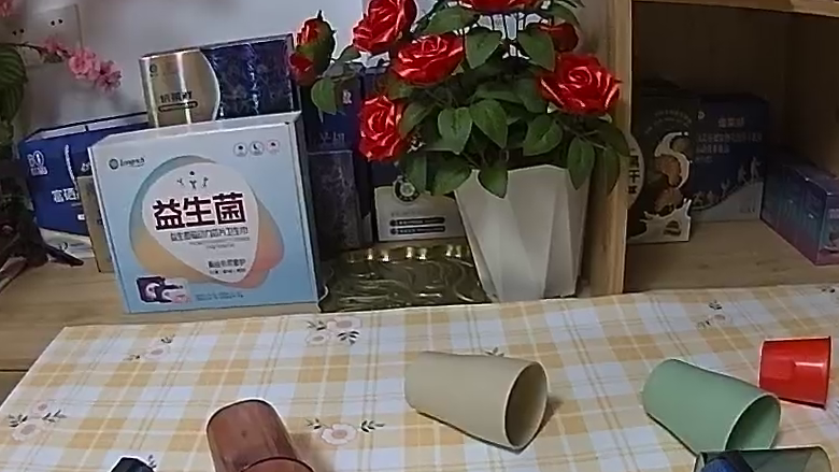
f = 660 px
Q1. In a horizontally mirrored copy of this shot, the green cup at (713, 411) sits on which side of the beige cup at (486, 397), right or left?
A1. left

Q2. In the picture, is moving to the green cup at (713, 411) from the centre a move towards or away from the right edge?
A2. towards

